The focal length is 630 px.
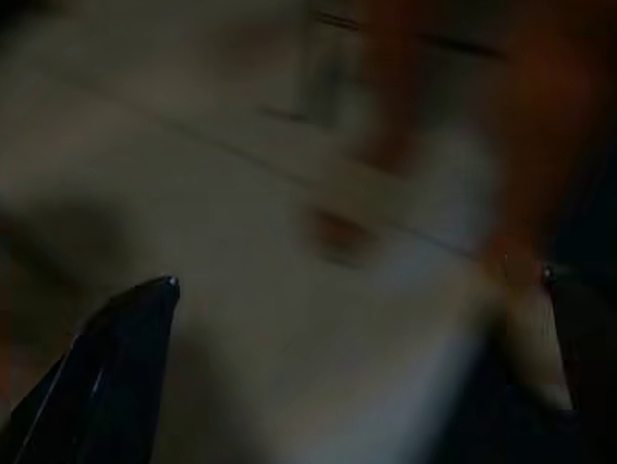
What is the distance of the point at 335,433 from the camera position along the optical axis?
88.8 centimetres

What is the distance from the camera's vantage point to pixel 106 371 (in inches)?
3.23

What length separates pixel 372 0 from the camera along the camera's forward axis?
868 millimetres

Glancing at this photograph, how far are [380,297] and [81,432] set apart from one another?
920mm

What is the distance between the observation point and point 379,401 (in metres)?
0.908

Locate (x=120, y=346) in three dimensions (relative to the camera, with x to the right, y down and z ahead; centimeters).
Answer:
(-2.5, 1.5, 8.4)

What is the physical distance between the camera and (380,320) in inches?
37.81

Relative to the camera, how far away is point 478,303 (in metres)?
0.974

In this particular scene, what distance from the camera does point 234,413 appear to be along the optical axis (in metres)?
0.892

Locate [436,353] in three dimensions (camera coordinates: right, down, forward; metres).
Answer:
(0.191, 0.180, 0.948)

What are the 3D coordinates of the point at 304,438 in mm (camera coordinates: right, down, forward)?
(-6, 286, 888)

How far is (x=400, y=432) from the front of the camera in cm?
88.0

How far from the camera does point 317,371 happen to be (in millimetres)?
915
